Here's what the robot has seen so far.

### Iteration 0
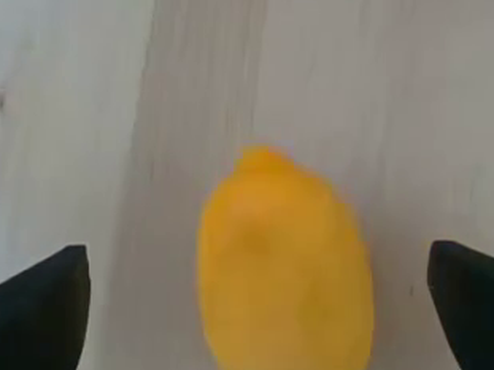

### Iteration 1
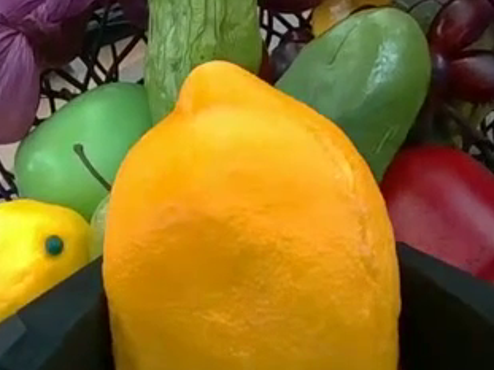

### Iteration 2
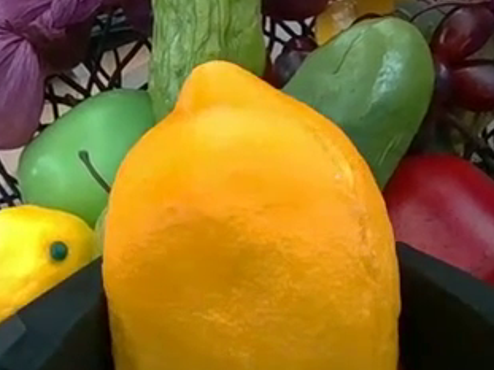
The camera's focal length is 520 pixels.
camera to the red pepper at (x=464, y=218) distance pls 14.3 cm.
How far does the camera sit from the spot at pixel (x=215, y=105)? 9.0 cm.
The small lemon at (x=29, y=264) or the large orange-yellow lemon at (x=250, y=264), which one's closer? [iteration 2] The large orange-yellow lemon.
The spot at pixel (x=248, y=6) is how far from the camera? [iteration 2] 18.6 cm.
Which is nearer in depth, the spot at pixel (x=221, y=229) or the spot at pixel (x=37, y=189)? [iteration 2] The spot at pixel (x=221, y=229).
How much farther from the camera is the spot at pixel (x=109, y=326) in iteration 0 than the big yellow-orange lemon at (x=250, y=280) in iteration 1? 11.2 cm.
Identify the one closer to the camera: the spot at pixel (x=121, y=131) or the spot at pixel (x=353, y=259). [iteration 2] The spot at pixel (x=353, y=259).
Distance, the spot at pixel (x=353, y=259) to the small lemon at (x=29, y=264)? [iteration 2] 12.5 cm.
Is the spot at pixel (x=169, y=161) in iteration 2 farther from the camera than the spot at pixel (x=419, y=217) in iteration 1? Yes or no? No.
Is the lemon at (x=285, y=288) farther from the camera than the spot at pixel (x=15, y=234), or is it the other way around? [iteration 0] The spot at pixel (x=15, y=234).
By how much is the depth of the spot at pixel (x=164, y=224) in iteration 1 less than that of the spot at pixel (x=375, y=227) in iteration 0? 9.4 cm.
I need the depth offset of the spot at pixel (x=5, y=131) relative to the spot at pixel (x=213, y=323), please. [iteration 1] 12.7 cm.
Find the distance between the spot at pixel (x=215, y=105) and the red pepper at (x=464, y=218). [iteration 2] 8.7 cm.
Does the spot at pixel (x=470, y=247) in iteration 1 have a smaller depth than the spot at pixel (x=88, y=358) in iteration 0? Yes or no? Yes.
